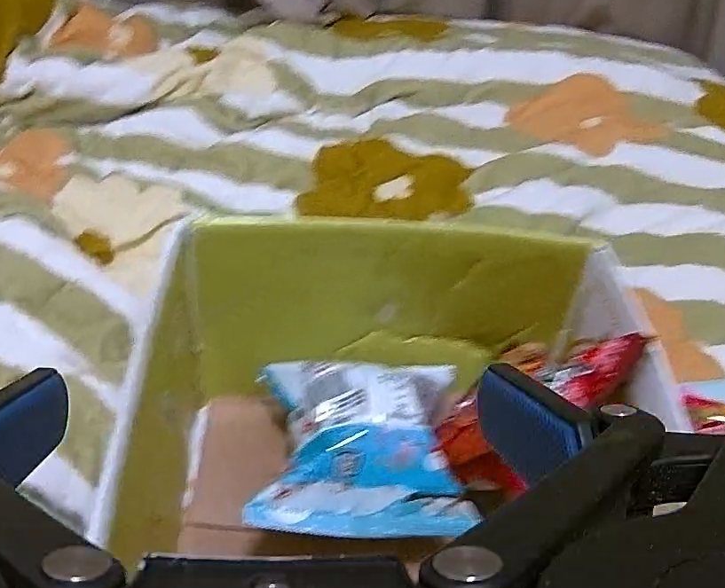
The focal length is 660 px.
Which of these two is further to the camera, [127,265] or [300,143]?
[300,143]

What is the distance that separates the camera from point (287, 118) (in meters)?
0.99

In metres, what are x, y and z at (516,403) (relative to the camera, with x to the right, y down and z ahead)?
(0.031, 0.022, 0.128)

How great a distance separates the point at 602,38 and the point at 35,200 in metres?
1.18

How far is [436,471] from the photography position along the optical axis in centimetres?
31.8

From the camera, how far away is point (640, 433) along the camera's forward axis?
9.7cm

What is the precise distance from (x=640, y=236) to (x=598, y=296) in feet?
1.87

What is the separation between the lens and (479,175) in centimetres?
89.6

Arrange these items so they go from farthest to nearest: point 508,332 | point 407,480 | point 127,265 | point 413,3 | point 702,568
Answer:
point 413,3, point 127,265, point 508,332, point 407,480, point 702,568

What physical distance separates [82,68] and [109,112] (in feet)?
0.29

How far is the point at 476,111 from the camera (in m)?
1.03

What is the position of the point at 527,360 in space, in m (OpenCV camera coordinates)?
(0.104, 0.043, 0.409)

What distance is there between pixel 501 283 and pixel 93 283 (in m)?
0.46

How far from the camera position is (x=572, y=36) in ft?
4.16

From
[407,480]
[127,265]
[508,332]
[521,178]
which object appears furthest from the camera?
[521,178]

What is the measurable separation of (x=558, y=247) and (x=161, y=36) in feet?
3.22

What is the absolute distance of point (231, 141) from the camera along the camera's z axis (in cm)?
92.4

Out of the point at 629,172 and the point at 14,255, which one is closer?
the point at 14,255

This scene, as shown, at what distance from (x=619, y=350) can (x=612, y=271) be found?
55 millimetres

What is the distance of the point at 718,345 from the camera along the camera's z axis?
0.73 meters

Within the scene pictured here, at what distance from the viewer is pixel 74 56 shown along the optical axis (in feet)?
3.10

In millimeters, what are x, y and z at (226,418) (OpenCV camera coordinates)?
(-82, 78, 400)

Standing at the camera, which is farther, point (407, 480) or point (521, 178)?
point (521, 178)
